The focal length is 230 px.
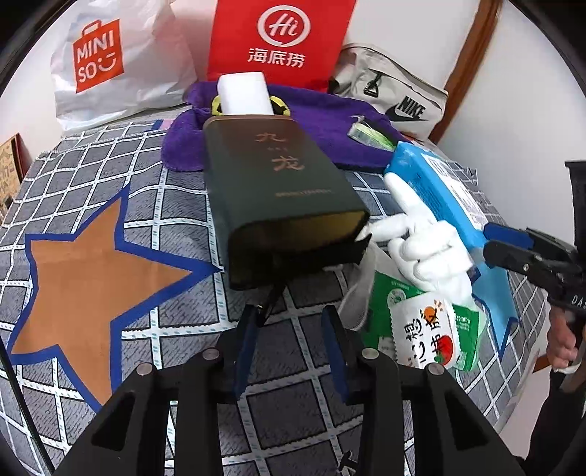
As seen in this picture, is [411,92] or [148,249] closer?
[148,249]

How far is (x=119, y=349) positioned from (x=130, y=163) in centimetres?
18.4

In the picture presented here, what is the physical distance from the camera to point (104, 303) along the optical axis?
105 millimetres

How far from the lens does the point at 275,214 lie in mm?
96

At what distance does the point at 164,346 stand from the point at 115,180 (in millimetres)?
168

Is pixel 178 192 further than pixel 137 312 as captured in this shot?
Yes

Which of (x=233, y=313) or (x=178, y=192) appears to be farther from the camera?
(x=178, y=192)

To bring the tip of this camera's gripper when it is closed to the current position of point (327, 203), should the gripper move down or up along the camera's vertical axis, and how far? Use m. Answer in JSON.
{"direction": "up", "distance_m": 0.060}

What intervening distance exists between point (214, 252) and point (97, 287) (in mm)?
89

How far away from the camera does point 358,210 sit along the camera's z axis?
11.2 centimetres

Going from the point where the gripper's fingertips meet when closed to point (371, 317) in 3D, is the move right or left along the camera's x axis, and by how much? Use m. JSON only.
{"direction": "right", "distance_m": 0.050}

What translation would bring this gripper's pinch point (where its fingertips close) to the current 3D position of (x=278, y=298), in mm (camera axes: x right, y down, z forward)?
(-7, -7, 10)

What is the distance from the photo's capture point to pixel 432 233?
149mm

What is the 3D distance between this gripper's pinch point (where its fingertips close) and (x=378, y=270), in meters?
0.064

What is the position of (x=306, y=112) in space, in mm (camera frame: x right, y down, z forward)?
(29, -240, 327)

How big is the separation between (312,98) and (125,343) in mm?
433

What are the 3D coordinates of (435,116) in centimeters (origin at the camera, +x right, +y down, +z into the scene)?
(37.7, -35.5, 40.8)

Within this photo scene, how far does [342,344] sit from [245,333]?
0.041 meters

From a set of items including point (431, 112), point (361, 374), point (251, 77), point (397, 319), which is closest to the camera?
point (361, 374)

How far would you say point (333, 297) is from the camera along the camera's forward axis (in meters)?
0.150

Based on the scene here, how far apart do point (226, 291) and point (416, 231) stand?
0.148m

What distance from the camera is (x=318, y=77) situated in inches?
12.50

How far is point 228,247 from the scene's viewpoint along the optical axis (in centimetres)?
9.9

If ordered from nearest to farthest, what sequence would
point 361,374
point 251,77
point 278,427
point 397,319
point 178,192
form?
point 361,374 < point 278,427 < point 397,319 < point 178,192 < point 251,77

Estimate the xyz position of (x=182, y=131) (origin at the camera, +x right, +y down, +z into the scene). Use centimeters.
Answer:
(-9.6, -11.0, 16.4)

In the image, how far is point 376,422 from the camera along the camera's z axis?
4.5cm

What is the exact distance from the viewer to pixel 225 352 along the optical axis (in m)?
0.077
